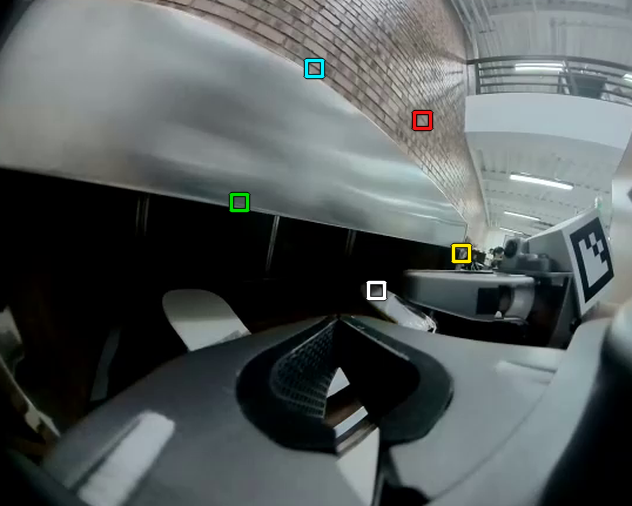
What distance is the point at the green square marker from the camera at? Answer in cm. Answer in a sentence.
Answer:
The point at the green square marker lies at roughly 7.7 cm from the camera.
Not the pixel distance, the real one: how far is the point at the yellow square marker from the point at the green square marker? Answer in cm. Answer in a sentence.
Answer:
The real-world distance between the point at the yellow square marker and the point at the green square marker is approximately 57.2 cm.
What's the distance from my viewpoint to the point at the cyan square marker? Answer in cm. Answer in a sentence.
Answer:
From the viewpoint of this photo, the point at the cyan square marker is 47.3 cm away.
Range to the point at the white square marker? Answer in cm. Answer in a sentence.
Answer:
The point at the white square marker sits 53.9 cm from the camera.
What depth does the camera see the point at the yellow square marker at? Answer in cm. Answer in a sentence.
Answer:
In this image, the depth of the point at the yellow square marker is roughly 42.1 cm.
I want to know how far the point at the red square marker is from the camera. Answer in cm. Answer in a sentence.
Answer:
Looking through the camera, the point at the red square marker is about 93.8 cm away.
